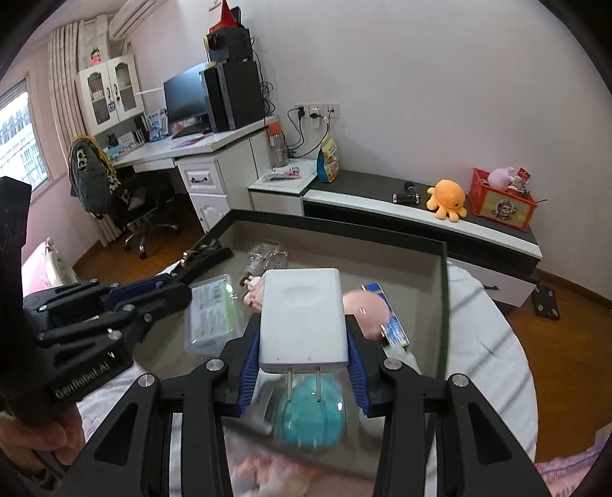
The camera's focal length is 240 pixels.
<question>Width across the white plug-in charger, please. [metres]</question>
<answer>Around 0.038 m</answer>
<question>In this picture, how far from the camera is the white plug-in charger, in metres?</question>
<answer>Around 0.106 m</answer>
